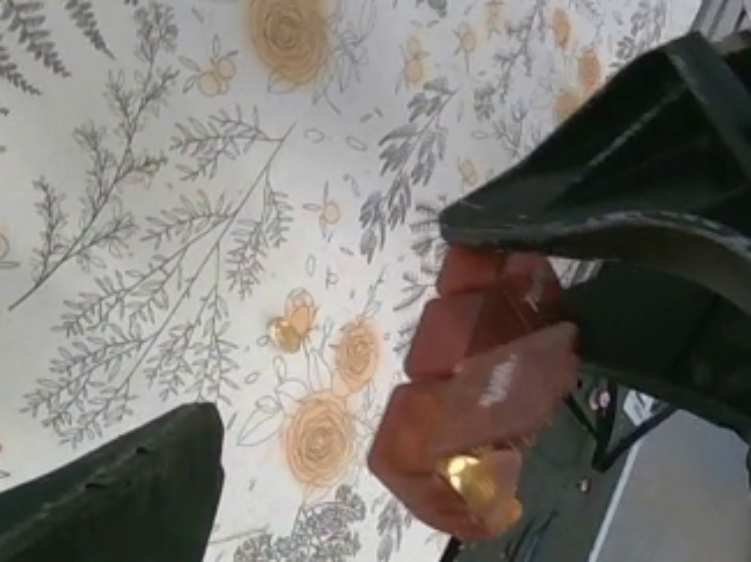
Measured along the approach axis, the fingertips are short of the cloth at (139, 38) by 19.5 centimeters.
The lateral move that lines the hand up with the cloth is 12.3 centimeters to the left.
